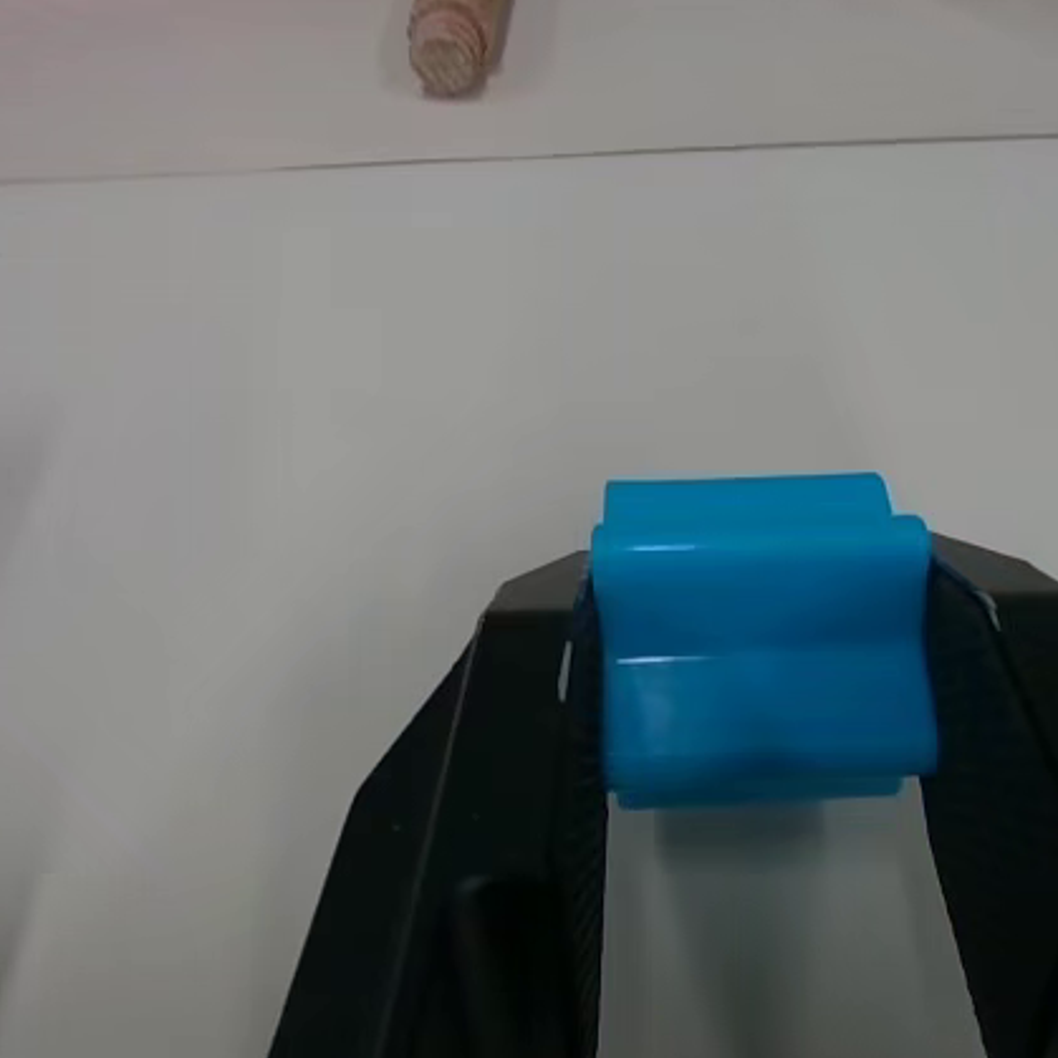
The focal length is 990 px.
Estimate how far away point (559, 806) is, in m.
0.06
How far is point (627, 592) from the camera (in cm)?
8.7
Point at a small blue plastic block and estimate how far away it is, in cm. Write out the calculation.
Location: (761, 637)
Endpoints: (758, 479), (770, 802)
Apparent size = sqrt((770 - 758)^2 + (802 - 479)^2) = 323 px
True size: about 2.8 cm
Distance from the camera = focal length * true size / apparent size = 990 * 2.8 / 323 = 8.6 cm
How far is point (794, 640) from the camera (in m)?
0.09
